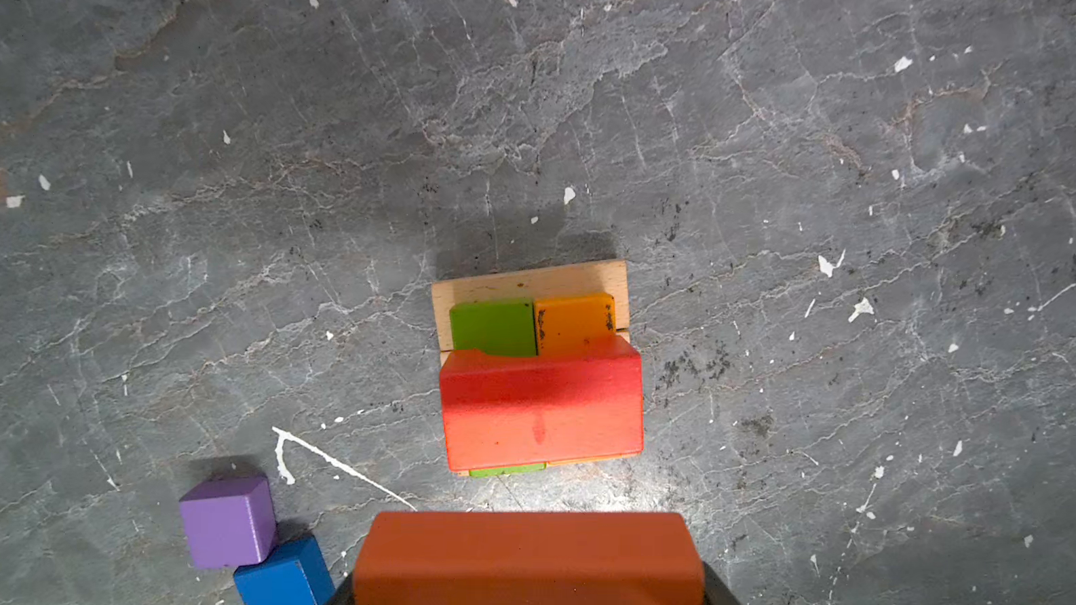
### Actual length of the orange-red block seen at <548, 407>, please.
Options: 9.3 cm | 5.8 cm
5.8 cm

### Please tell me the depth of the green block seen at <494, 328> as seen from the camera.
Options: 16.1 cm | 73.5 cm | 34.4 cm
16.1 cm

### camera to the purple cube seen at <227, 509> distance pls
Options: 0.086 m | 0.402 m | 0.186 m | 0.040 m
0.186 m

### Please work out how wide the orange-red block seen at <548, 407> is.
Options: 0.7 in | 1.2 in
1.2 in

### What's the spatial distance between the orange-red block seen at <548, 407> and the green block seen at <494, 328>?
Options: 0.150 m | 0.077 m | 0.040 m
0.040 m

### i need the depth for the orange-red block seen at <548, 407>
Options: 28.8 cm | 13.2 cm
13.2 cm

